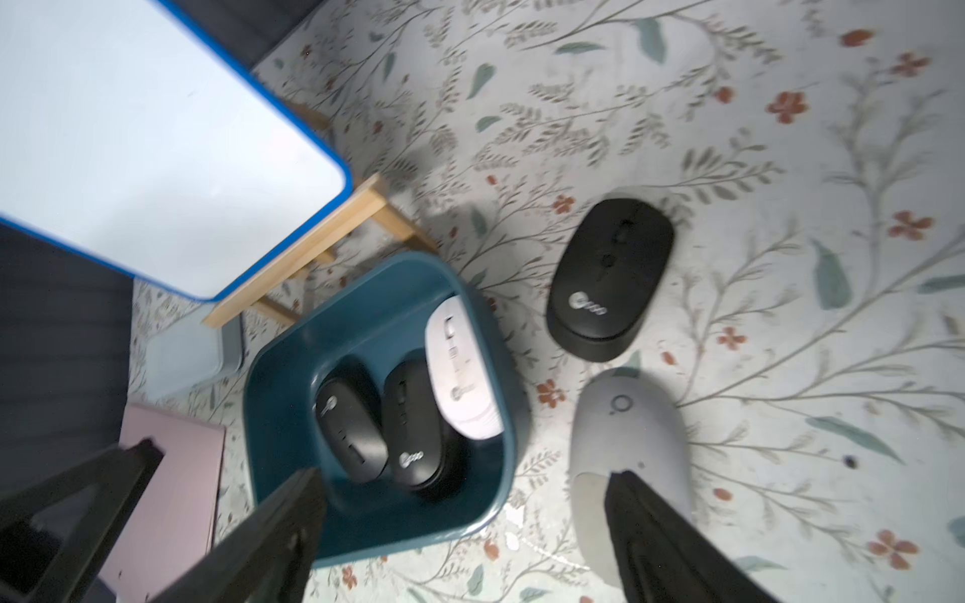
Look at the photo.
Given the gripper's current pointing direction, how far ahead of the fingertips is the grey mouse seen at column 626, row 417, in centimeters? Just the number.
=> 7.8
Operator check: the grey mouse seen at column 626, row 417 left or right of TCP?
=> right
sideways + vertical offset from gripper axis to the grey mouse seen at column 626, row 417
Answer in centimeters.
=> 8.6 to the right; 5.3 down
